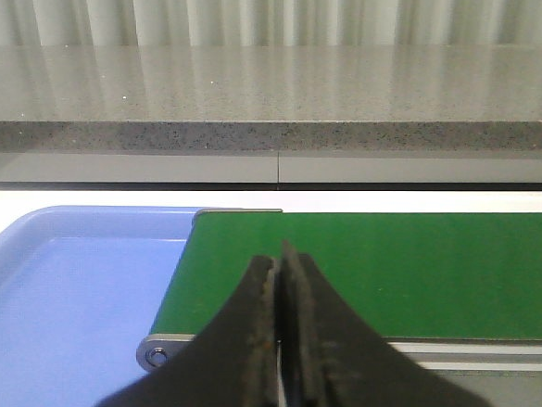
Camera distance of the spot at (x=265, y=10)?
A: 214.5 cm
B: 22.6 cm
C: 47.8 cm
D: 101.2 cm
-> D
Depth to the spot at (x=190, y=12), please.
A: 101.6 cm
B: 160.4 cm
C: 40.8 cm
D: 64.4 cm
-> A
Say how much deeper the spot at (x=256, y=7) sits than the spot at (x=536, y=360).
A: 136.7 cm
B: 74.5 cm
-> B
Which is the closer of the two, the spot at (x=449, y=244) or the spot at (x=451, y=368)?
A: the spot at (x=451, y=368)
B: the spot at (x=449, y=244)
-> A
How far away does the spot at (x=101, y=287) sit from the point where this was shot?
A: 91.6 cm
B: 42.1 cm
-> B
